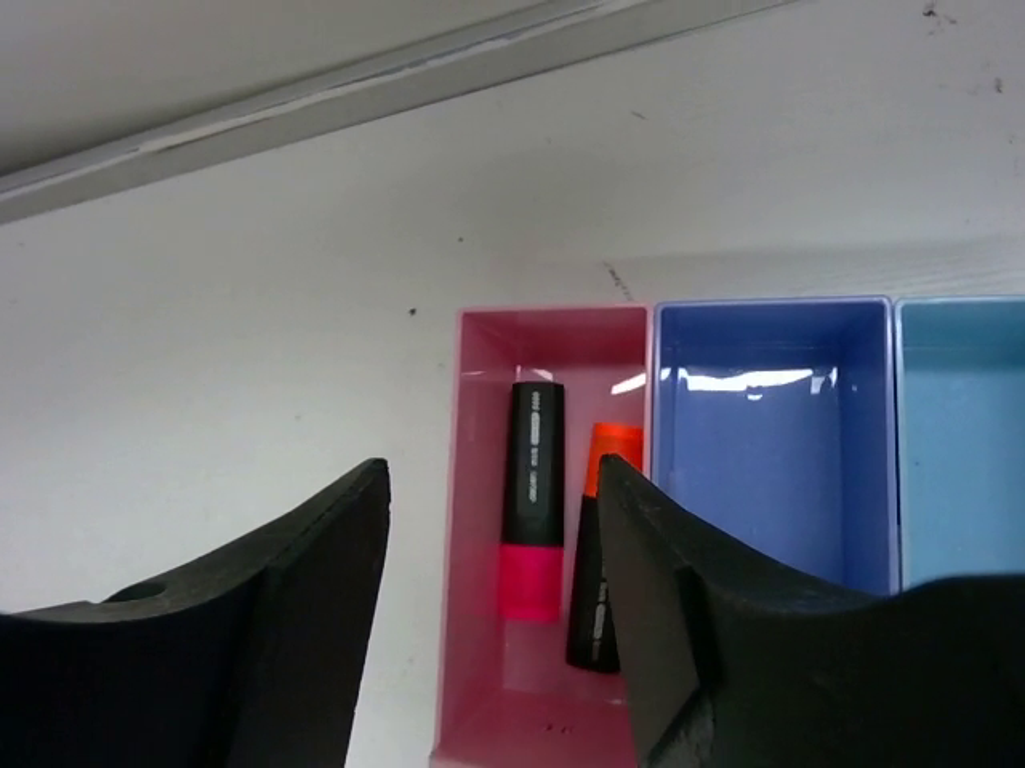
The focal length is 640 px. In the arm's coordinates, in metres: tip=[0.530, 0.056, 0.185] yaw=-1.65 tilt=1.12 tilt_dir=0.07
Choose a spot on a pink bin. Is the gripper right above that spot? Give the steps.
Pink bin: at (518, 708)
Where the gripper would land: (601, 498)
Offset right in the picture ≈ -0.035 m
Offset up in the picture ≈ -0.087 m
Picture right, in the arm's axes = (cos(yaw), sin(yaw)) = (cos(-1.65), sin(-1.65)) = (-0.079, -0.997)
Picture up, in the arm's axes = (-sin(yaw), cos(yaw)) = (0.997, -0.079)
Move = offset right * picture right + offset up * picture up = -0.035 * (-0.079, -0.997) + (-0.087) * (0.997, -0.079) = (-0.084, 0.042) m
New position = tip + move = (0.530, 0.056) + (-0.084, 0.042) = (0.446, 0.098) m
Length of the move = sqrt((-0.084)^2 + 0.042^2) = 0.094 m
Lined up (within 0.02 m)? 0.094 >= 0.02, so no
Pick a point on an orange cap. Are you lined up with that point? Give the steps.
Orange cap: at (610, 439)
Where the gripper would land: (601, 498)
Offset right in the picture ≈ 0.009 m
Offset up in the picture ≈ 0.024 m
Picture right, in the arm's axes = (cos(yaw), sin(yaw)) = (cos(-1.65), sin(-1.65)) = (-0.079, -0.997)
Picture up, in the arm's axes = (-sin(yaw), cos(yaw)) = (0.997, -0.079)
Move = offset right * picture right + offset up * picture up = 0.009 * (-0.079, -0.997) + 0.024 * (0.997, -0.079) = (0.023, -0.011) m
New position = tip + move = (0.530, 0.056) + (0.023, -0.011) = (0.553, 0.045) m
Length of the move = sqrt(0.023^2 + (-0.011)^2) = 0.025 m
Lined up (within 0.02 m)? 0.025 >= 0.02, so no
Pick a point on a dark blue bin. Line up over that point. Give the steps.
Dark blue bin: at (774, 432)
Where the gripper would land: (601, 498)
Offset right in the picture ≈ 0.075 m
Offset up in the picture ≈ 0.026 m
Picture right, in the arm's axes = (cos(yaw), sin(yaw)) = (cos(-1.65), sin(-1.65)) = (-0.079, -0.997)
Picture up, in the arm's axes = (-sin(yaw), cos(yaw)) = (0.997, -0.079)
Move = offset right * picture right + offset up * picture up = 0.075 * (-0.079, -0.997) + 0.026 * (0.997, -0.079) = (0.020, -0.077) m
New position = tip + move = (0.530, 0.056) + (0.020, -0.077) = (0.550, -0.021) m
Length of the move = sqrt(0.020^2 + (-0.077)^2) = 0.080 m
Lined up before the move (within 0.02 m)? 0.080 >= 0.02, so no
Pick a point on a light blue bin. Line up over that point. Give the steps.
Light blue bin: at (958, 344)
Where the gripper would land: (601, 498)
Offset right in the picture ≈ 0.143 m
Offset up in the picture ≈ 0.054 m
Picture right, in the arm's axes = (cos(yaw), sin(yaw)) = (cos(-1.65), sin(-1.65)) = (-0.079, -0.997)
Picture up, in the arm's axes = (-sin(yaw), cos(yaw)) = (0.997, -0.079)
Move = offset right * picture right + offset up * picture up = 0.143 * (-0.079, -0.997) + 0.054 * (0.997, -0.079) = (0.043, -0.147) m
New position = tip + move = (0.530, 0.056) + (0.043, -0.147) = (0.573, -0.091) m
Length of the move = sqrt(0.043^2 + (-0.147)^2) = 0.153 m
Lined up before the move (within 0.02 m)? 0.153 >= 0.02, so no
